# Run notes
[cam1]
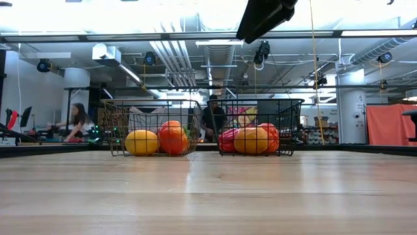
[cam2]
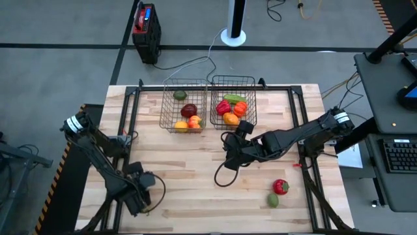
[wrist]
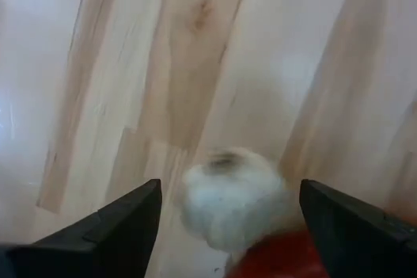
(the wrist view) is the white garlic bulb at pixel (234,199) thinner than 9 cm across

Yes.

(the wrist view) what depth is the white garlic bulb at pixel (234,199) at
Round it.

Approximately 13 cm.

